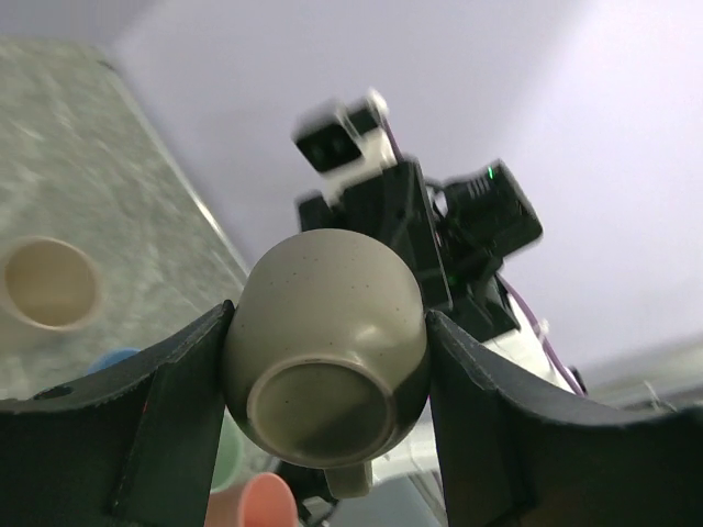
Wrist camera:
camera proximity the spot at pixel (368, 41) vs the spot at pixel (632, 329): the spot at pixel (368, 41)
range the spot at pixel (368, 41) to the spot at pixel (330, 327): 67.6 cm
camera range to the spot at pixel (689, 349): 79.0 cm
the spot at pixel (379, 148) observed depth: 30.9 cm
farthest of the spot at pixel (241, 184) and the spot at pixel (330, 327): the spot at pixel (241, 184)
